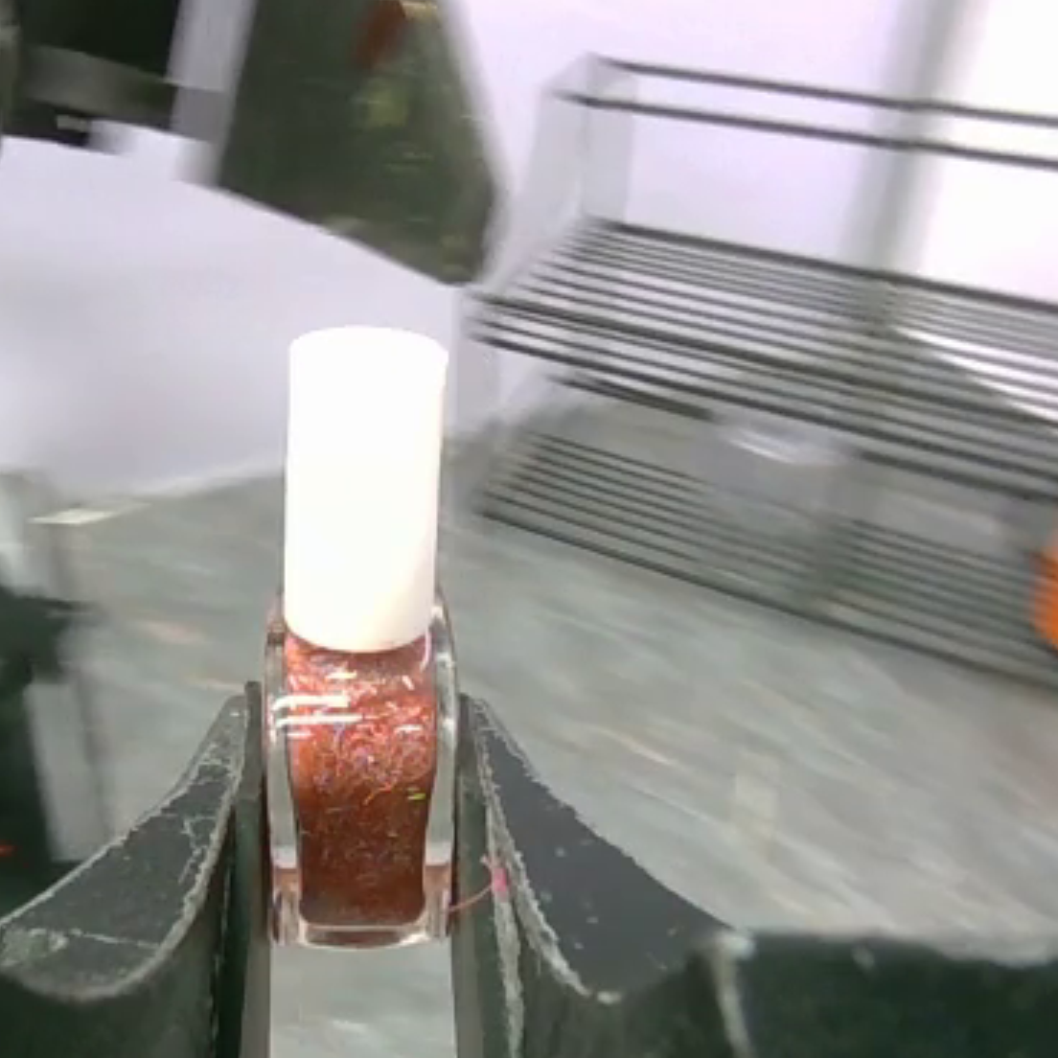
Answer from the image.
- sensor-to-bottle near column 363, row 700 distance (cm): 11
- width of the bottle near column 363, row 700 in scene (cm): 2
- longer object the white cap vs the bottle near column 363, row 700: bottle
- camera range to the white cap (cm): 11
